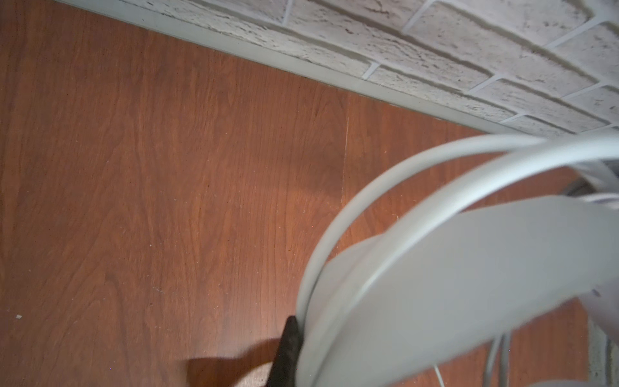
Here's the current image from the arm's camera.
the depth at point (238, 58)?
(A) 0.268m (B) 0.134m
A
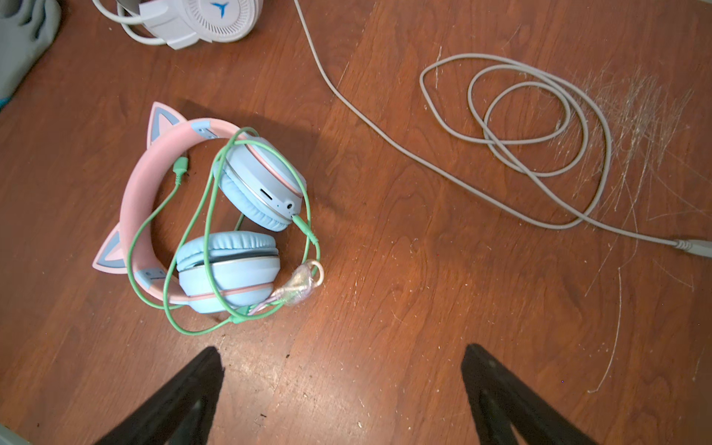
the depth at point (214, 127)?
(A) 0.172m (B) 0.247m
B
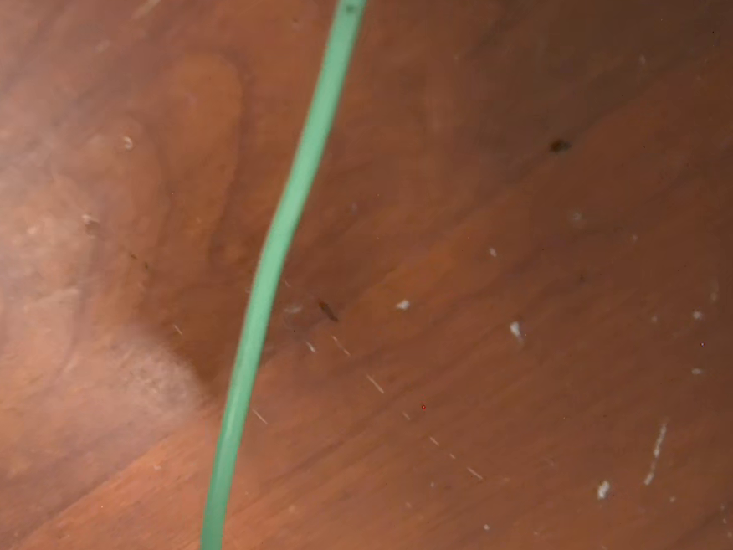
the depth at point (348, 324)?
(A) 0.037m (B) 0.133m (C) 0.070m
B
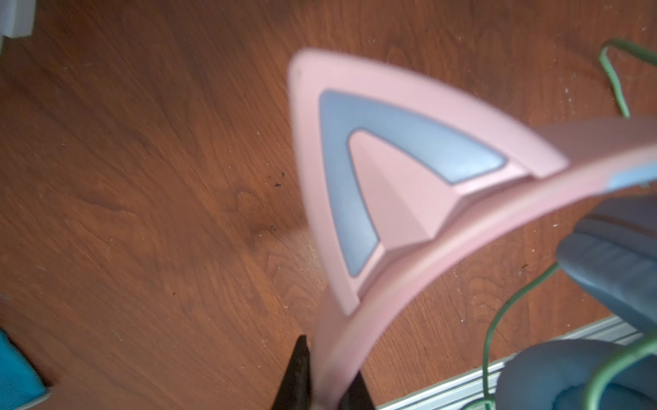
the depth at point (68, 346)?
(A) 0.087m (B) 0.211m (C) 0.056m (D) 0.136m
B
